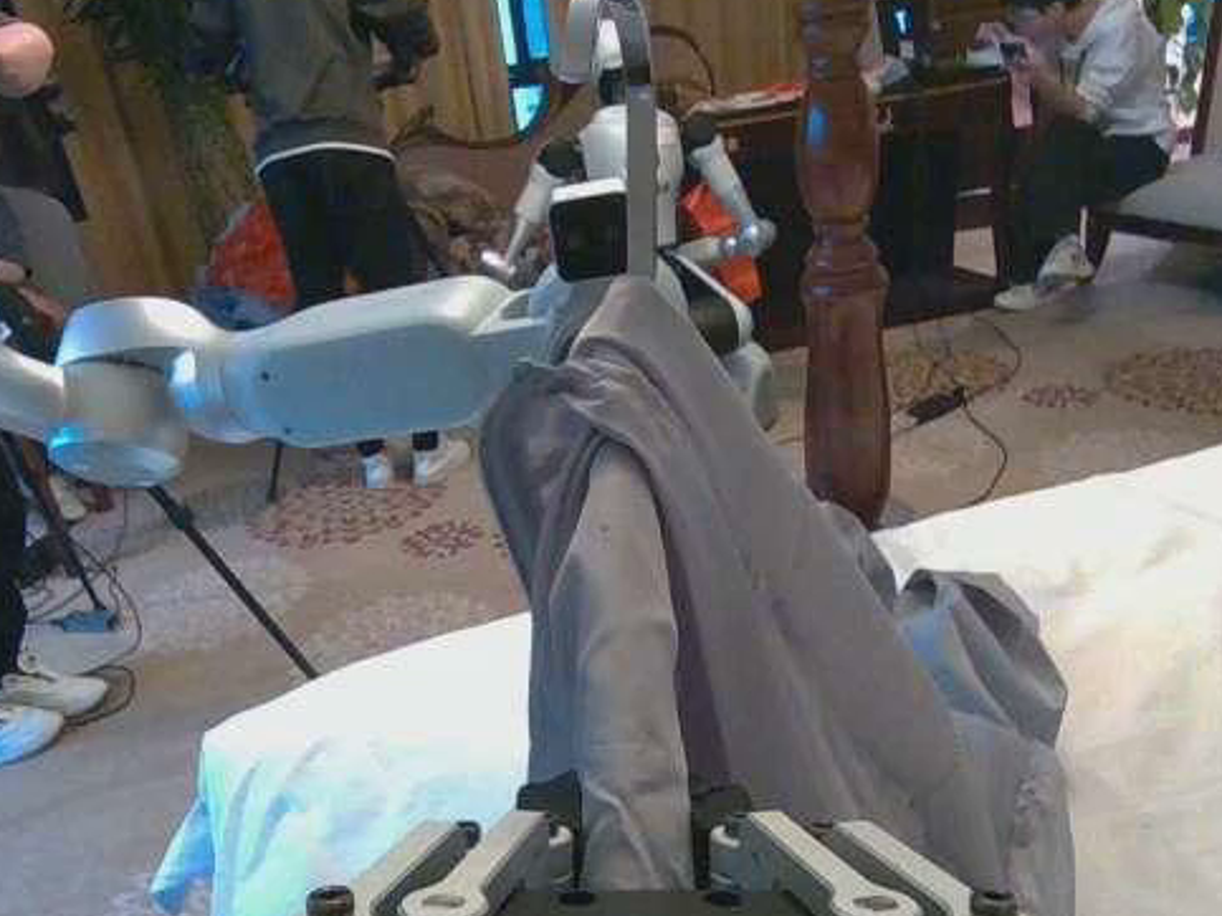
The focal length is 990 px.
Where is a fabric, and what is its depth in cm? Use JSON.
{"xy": [1114, 64], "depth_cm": 313.4}
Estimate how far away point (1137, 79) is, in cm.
318.9
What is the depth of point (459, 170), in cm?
430.4
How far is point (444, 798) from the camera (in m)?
0.696
